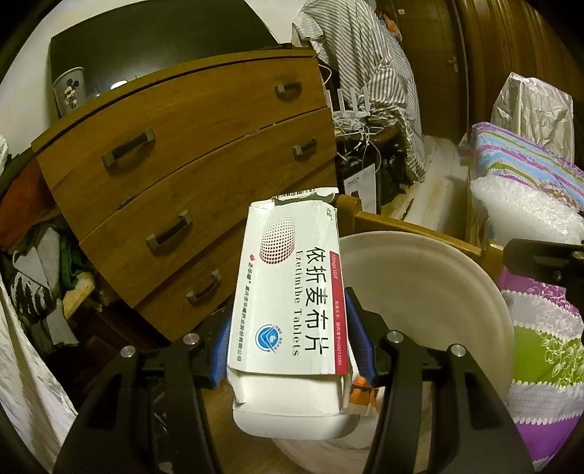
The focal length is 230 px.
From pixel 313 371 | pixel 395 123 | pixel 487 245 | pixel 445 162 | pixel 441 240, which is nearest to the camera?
pixel 313 371

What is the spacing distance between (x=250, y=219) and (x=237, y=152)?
395mm

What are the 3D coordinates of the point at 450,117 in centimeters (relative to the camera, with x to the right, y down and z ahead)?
(169.0, -134.4, 171.2)

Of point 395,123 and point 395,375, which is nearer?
point 395,375

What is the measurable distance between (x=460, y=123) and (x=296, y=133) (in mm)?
2324

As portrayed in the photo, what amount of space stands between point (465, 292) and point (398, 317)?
113mm

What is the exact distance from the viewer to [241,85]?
40.7 centimetres

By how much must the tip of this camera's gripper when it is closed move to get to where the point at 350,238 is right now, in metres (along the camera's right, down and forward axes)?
(0.062, -0.038, 0.113)

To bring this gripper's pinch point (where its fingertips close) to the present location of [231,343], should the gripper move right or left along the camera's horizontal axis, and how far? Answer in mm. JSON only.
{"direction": "left", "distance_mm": 27}

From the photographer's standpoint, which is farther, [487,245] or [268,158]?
[268,158]

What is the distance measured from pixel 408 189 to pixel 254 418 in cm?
145.1

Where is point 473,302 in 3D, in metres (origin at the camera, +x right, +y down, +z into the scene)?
(0.186, 0.063, 0.171)

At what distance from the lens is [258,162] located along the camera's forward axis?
0.516m

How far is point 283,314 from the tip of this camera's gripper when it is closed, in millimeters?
37

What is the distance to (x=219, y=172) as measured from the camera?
0.447 metres

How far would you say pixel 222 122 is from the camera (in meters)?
0.410

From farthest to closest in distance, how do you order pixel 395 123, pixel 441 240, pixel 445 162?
1. pixel 445 162
2. pixel 395 123
3. pixel 441 240

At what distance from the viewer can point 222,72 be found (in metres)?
0.361

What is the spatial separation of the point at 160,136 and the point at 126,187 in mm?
111

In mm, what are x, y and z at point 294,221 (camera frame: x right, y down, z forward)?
(0, -11, 126)

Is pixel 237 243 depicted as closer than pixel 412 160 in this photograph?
Yes

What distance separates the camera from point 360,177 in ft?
2.913

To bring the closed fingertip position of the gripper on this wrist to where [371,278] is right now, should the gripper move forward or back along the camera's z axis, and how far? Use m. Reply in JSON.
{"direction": "forward", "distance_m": 0.135}

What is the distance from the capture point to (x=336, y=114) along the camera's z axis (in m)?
1.034

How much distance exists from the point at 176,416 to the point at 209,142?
0.468 meters

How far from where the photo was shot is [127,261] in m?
0.337

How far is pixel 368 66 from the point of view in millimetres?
910
